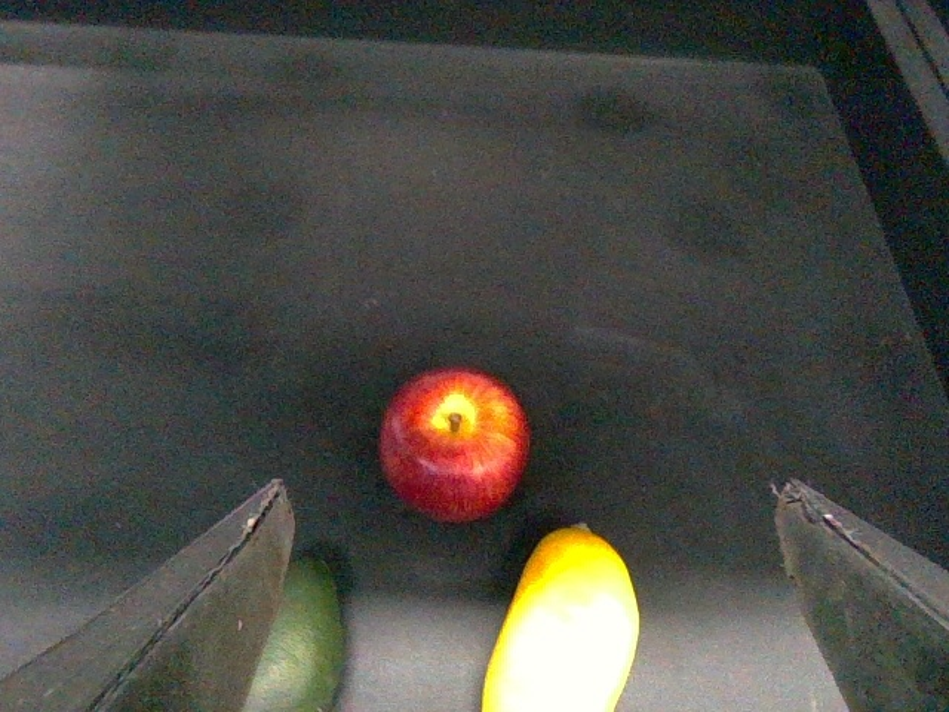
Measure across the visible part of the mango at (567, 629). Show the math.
Real size ~ 5.9 cm
Edges: (507, 610), (635, 652)
Apparent size = sqrt((635 - 507)**2 + (652 - 610)**2) = 135 px
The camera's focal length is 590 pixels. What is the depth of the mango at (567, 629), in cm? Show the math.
Depth = focal length * real size / apparent size = 590 * 5.9 / 135 = 25.8 cm
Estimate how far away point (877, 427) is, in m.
0.356
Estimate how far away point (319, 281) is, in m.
0.410
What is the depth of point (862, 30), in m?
0.454
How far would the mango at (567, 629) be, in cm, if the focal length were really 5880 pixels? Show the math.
Depth = focal length * real size / apparent size = 5880 * 5.9 / 135 = 257.0 cm
